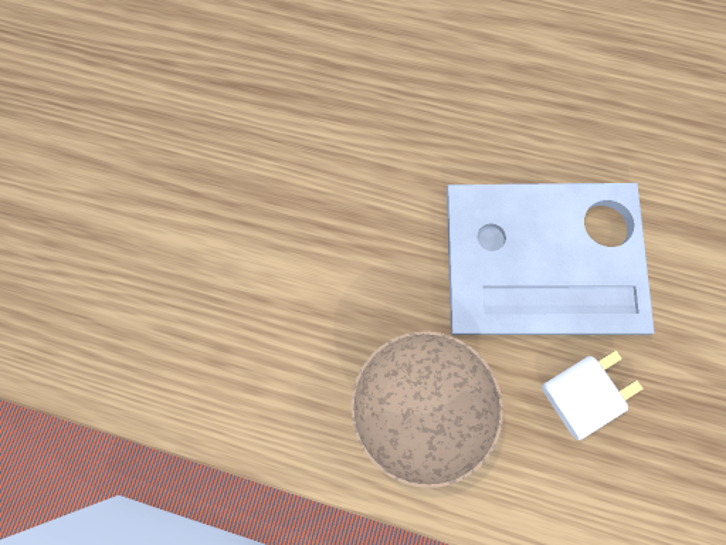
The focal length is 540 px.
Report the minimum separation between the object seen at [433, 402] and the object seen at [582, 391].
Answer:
approx. 3.5 centimetres
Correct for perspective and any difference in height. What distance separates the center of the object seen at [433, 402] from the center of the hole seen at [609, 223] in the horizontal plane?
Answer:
approx. 17.6 centimetres
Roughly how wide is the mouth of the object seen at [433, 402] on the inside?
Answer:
approx. 8.8 centimetres
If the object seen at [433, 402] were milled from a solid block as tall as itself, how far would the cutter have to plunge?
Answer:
approx. 2.5 centimetres
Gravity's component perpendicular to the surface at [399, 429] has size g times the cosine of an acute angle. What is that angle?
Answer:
approx. 1 degree
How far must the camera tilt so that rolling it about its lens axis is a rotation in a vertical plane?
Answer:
approx. 77 degrees
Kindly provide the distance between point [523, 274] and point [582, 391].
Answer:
approx. 8.2 centimetres
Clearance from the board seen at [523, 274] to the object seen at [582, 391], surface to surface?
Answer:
approx. 1.1 centimetres
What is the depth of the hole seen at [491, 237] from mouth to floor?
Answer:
approx. 0.6 centimetres
